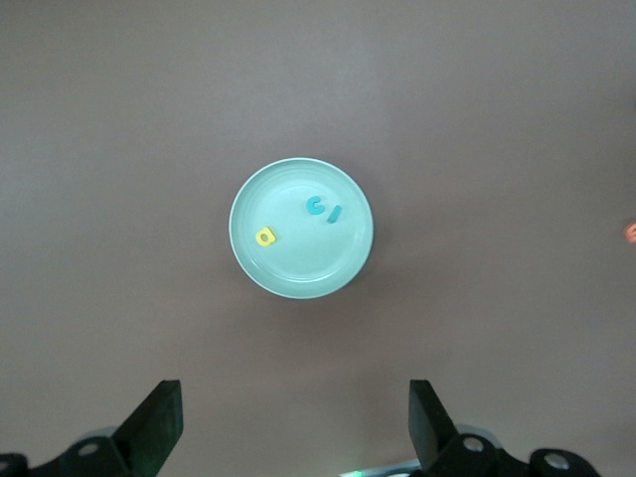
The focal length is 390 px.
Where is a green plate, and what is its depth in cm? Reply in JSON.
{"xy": [301, 219], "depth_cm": 55.0}
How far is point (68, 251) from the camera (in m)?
0.57
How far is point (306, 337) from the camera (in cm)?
59.5
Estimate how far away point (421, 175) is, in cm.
53.9
